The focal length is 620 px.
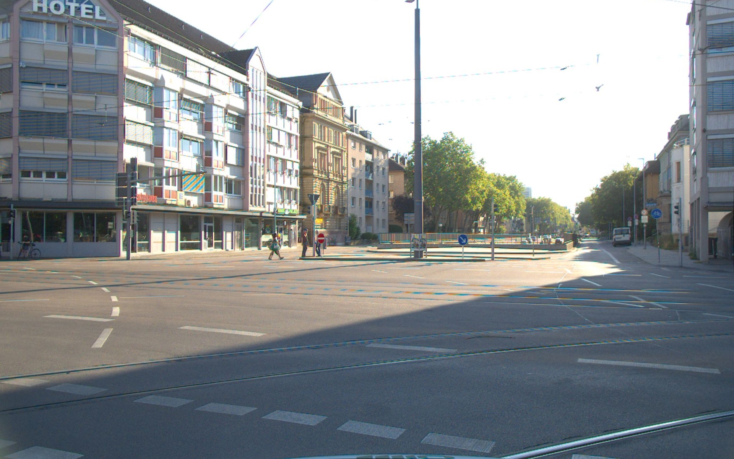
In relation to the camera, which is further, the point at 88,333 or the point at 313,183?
the point at 313,183

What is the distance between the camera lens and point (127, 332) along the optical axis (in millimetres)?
9262

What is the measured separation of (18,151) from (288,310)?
38.1m

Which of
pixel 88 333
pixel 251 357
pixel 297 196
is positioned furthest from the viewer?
pixel 297 196

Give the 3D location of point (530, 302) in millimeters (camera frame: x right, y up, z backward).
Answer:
(3586, -1658, -14060)

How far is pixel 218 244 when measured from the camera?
58.6 meters

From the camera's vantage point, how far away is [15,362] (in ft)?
23.9

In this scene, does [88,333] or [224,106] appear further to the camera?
[224,106]

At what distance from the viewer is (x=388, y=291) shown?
16719 mm

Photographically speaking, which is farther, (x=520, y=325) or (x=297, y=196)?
(x=297, y=196)

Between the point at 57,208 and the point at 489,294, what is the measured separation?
1451 inches

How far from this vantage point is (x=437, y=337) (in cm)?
910

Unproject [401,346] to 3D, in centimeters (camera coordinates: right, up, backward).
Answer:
(39, -156, -836)

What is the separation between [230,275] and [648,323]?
52.8ft

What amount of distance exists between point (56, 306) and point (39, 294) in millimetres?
3983

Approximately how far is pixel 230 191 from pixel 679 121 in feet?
185

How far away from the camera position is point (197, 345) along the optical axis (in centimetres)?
851

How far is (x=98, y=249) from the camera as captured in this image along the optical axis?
147ft

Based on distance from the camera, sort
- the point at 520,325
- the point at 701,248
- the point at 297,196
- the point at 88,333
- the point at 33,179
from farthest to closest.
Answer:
the point at 297,196 > the point at 33,179 > the point at 701,248 > the point at 520,325 > the point at 88,333

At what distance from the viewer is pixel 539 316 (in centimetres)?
1142

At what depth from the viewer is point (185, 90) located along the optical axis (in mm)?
51771

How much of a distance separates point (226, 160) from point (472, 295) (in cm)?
4648

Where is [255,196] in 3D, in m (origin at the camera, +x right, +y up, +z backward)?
(-12.26, 2.96, -64.46)
